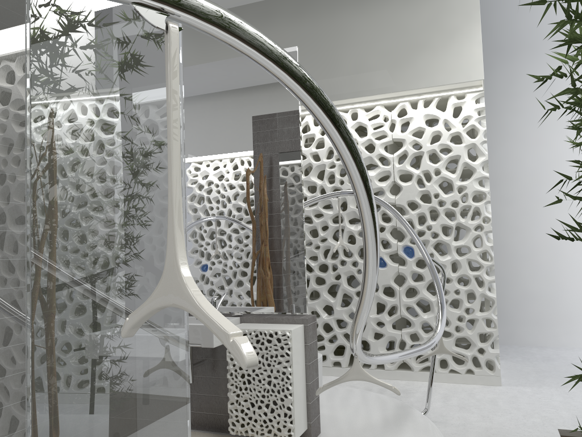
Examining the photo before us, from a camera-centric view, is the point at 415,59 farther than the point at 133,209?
Yes

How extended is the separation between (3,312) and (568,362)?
6.46 m

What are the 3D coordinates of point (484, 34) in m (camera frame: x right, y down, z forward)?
(2.91, -2.77, 7.59)

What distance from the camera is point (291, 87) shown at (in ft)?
3.67

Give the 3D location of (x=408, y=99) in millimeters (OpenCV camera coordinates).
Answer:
(1323, -1329, 5654)

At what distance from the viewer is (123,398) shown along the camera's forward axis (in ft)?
5.68

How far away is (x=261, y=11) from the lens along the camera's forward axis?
19.6ft

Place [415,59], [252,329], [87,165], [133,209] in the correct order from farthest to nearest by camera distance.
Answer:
[415,59] → [252,329] → [133,209] → [87,165]

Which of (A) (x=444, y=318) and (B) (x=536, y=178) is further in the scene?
(B) (x=536, y=178)

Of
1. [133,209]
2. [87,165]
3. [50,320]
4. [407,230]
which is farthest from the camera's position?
[407,230]

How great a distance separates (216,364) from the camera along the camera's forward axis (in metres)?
3.75

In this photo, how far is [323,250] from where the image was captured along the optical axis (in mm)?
6003

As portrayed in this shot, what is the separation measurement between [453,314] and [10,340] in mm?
4780

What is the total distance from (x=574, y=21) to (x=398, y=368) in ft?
14.2

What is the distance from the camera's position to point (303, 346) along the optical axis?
11.5 feet

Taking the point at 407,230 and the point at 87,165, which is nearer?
the point at 87,165

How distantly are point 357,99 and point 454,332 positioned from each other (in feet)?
9.14

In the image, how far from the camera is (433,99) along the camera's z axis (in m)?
5.64

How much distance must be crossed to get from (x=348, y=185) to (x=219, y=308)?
8.46 feet

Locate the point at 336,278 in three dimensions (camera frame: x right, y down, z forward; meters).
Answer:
(0.64, 0.84, 7.07)

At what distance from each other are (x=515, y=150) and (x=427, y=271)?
3.00 metres

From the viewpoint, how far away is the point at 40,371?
1.42 m

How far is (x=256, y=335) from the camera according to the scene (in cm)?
365
